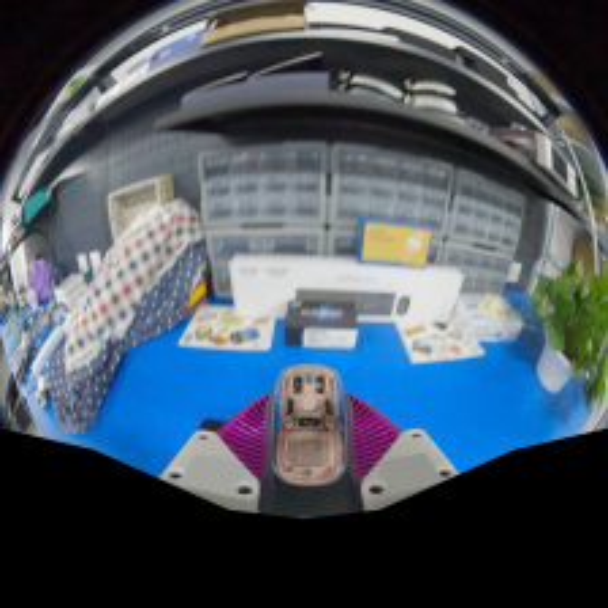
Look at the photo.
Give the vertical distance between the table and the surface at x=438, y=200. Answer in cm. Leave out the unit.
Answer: 29.3
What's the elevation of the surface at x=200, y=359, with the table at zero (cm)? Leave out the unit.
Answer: 0.0
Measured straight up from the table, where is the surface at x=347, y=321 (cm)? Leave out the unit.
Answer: 5.2
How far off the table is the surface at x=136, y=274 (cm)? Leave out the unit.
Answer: 15.7
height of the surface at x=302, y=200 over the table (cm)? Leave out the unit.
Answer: 26.2
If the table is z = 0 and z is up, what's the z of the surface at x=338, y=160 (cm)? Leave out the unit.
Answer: 35.4
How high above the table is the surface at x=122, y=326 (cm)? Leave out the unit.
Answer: 6.8
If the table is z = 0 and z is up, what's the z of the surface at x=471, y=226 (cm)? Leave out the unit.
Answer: 24.7
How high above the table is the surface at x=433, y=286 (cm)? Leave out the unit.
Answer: 10.5
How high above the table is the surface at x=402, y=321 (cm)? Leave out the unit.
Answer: 0.0
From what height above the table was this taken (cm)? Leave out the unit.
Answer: 33.5
